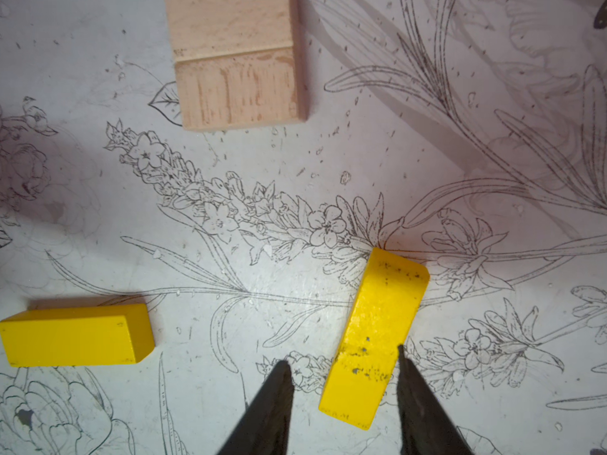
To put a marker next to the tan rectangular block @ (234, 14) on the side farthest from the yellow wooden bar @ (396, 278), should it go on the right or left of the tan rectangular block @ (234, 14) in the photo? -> left
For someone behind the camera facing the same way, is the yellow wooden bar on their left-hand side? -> no
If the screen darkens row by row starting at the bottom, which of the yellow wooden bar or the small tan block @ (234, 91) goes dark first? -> the yellow wooden bar
